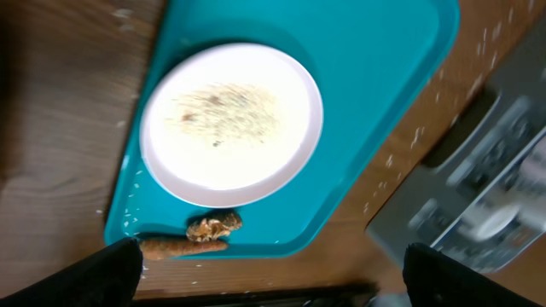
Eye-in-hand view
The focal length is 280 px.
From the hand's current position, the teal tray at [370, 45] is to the right.
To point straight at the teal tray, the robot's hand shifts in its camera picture up.
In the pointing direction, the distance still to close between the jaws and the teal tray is 10 in.
